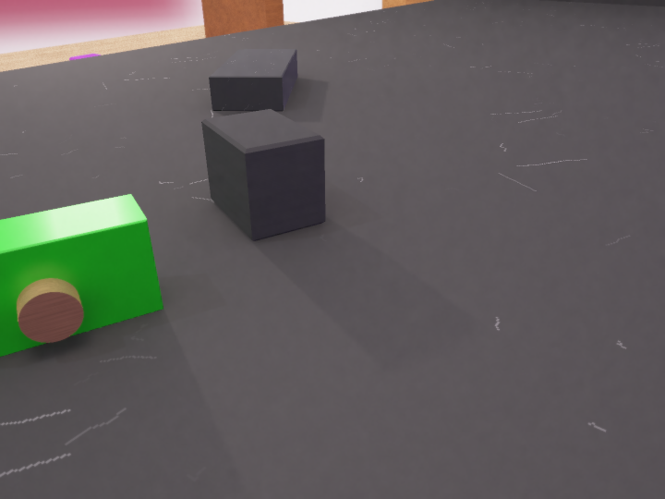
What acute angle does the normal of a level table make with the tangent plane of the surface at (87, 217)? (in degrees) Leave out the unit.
90
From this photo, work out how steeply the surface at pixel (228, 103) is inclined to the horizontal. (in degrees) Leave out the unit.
90
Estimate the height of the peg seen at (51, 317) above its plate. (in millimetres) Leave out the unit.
9
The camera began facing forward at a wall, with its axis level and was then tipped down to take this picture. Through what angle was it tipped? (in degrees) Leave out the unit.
29
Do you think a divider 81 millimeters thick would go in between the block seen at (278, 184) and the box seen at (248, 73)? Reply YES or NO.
YES
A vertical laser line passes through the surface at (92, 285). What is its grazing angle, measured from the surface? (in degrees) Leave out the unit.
0
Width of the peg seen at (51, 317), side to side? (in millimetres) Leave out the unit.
18
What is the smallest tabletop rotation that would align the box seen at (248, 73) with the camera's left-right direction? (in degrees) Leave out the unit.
88
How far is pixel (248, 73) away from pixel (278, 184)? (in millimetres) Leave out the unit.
224
